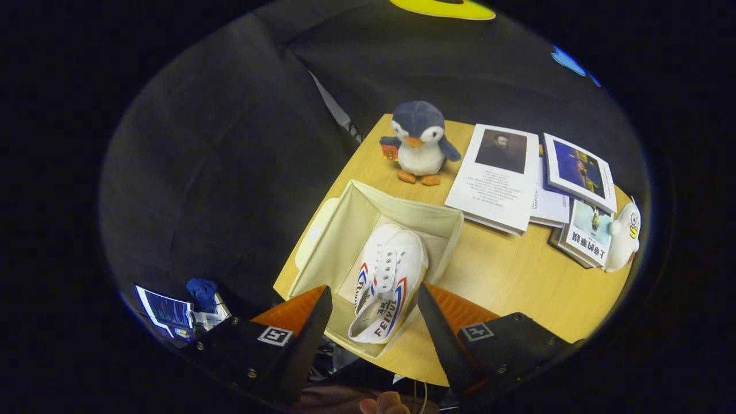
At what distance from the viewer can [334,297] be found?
39.2 centimetres

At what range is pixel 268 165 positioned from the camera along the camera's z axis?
0.69 m

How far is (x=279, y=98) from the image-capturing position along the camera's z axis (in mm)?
562

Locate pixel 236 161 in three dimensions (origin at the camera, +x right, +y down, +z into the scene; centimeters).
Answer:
(-54.5, -24.1, 57.0)

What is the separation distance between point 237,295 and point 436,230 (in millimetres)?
1111

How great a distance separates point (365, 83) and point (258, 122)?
460mm

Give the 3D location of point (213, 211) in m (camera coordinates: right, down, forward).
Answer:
(-0.656, -0.016, 0.564)

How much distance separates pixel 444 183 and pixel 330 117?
733mm

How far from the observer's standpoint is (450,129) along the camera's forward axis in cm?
51.0

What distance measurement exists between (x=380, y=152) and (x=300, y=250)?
16.74 inches

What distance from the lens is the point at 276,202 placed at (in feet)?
2.65

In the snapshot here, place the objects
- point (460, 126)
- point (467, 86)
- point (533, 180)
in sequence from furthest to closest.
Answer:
point (460, 126) > point (467, 86) > point (533, 180)

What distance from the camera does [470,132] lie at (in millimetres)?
473

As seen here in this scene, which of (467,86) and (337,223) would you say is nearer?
(337,223)

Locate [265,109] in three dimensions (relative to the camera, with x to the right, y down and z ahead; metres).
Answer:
(-0.437, -0.483, 0.549)

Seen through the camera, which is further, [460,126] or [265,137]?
[265,137]

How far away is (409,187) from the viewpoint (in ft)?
1.59

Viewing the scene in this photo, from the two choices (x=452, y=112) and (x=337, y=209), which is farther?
(x=452, y=112)

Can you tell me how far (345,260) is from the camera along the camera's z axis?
15.35 inches

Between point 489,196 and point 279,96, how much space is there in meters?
0.84

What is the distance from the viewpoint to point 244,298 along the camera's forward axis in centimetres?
81.1

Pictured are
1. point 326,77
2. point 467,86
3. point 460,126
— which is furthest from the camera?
point 326,77

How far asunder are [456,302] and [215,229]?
0.88 metres
